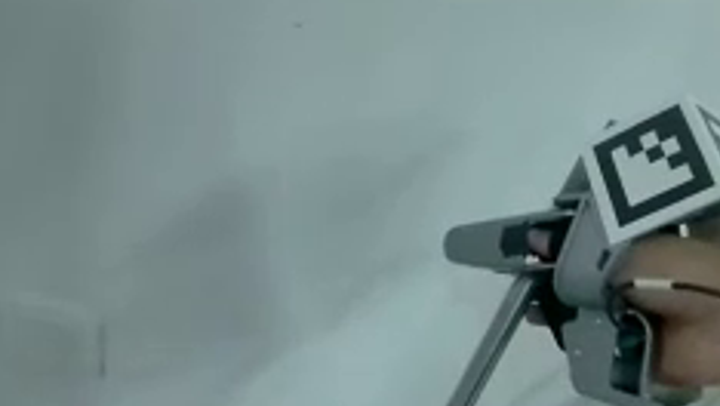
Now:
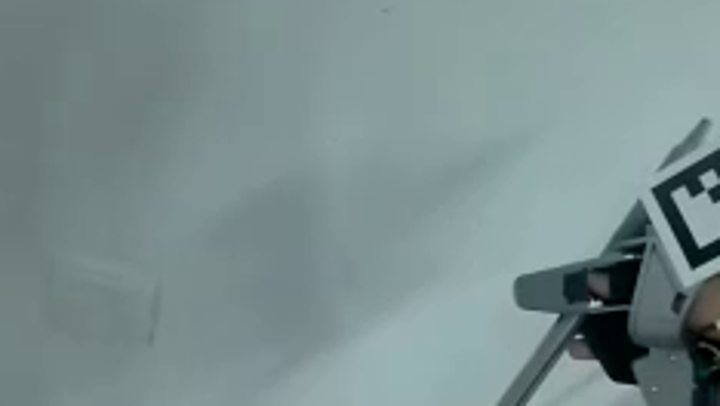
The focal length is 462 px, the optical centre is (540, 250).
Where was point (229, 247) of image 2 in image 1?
[167, 267]
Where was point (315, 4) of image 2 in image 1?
[231, 13]
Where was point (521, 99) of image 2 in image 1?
[454, 97]
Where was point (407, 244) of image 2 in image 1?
[350, 252]
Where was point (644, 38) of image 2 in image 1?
[578, 26]
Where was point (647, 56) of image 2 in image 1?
[583, 45]
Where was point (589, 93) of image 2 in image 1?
[524, 86]
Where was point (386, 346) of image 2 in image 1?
[339, 355]
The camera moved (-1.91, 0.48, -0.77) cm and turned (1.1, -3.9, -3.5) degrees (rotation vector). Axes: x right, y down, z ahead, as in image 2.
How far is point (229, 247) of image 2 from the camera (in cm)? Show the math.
Same point in image 1: (167, 267)
Lens distortion: too large to triangulate
Depth by eye ≈ 31.8 cm
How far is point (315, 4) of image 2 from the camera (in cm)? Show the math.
Same point in image 1: (231, 13)
Lens distortion: too large to triangulate
Depth by eye ≈ 23.9 cm
